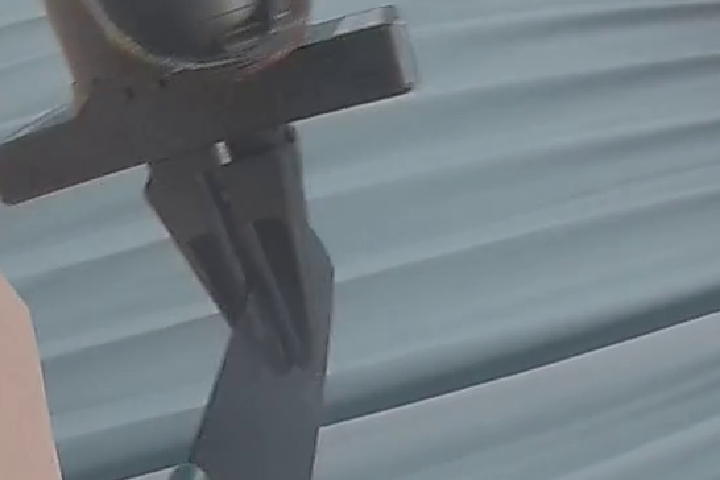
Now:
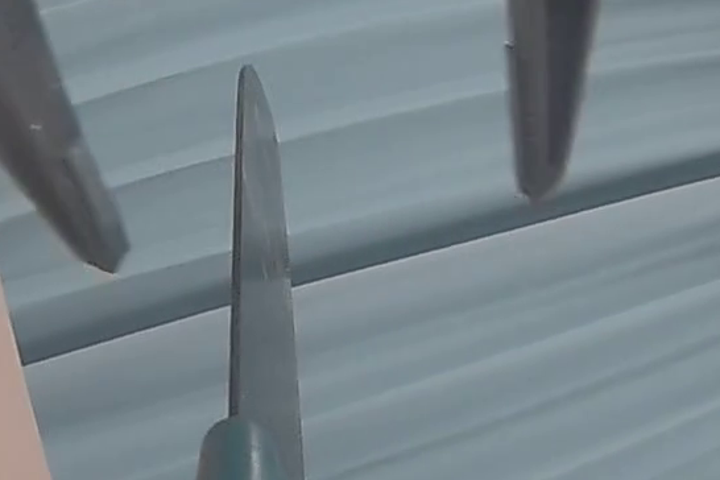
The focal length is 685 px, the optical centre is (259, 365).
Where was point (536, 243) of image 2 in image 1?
[562, 379]
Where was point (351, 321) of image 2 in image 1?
[381, 458]
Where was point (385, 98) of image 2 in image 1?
[413, 245]
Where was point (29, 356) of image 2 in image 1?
out of view
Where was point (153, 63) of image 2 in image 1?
hidden
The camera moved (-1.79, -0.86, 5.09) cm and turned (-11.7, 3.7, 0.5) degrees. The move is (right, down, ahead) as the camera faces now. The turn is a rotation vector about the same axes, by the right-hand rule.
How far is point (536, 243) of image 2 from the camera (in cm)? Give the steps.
In image 1: (562, 379)
Lens distortion: too large to triangulate
Estimated depth ~ 114.5 cm
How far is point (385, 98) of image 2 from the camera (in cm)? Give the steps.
In image 1: (413, 245)
Lens distortion: too large to triangulate
Estimated depth ~ 120.6 cm
